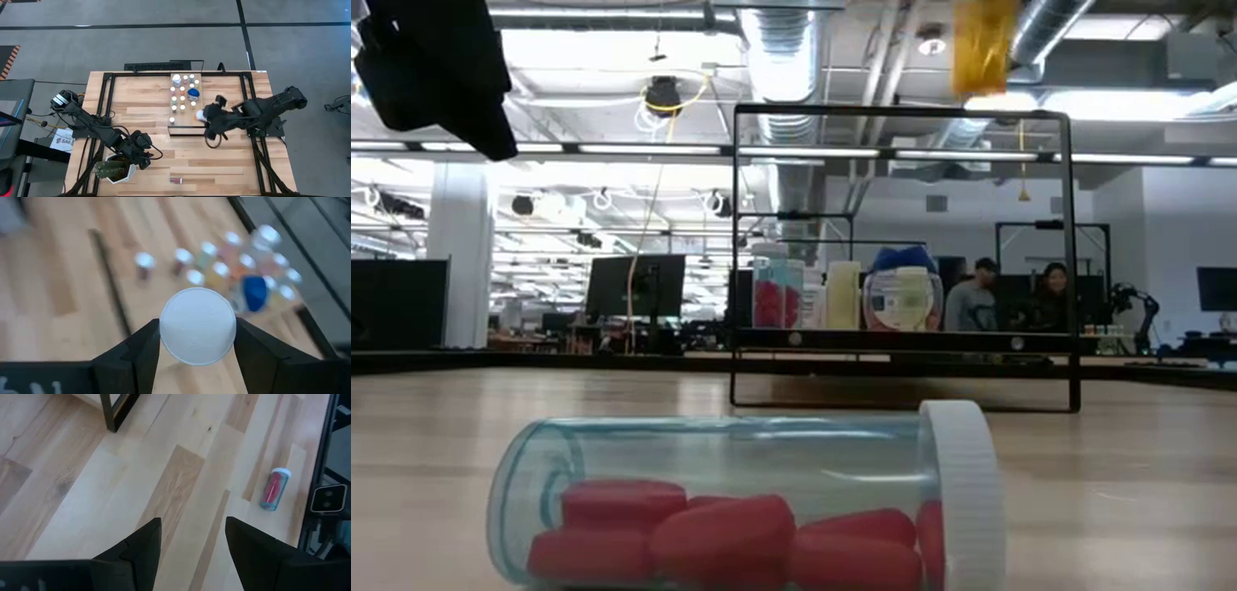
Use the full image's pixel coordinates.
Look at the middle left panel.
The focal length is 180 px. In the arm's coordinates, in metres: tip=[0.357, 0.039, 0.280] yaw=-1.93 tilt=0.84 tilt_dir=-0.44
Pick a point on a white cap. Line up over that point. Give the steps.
White cap: at (198, 325)
Where the gripper would land: (194, 326)
Gap right in the picture ≈ 0.000 m
Gap up in the picture ≈ -0.003 m
Picture right, in the arm's axes = (cos(yaw), sin(yaw)) = (cos(-1.93), sin(-1.93)) = (-0.352, -0.936)
Picture up, in the arm's axes = (-sin(yaw), cos(yaw)) = (0.936, -0.352)
Move = gap right × picture right + gap up × picture up = 0.000 × (-0.352, -0.936) + (-0.003) × (0.936, -0.352) = (-0.003, 0.001) m
Target = tip + move = (0.357, 0.039) + (-0.003, 0.001) = (0.354, 0.040) m
Distance to move = √((-0.003)² + 0.001²) = 0.003 m
Lined up already (within 0.02 m)? 0.003 < 0.02, so yes
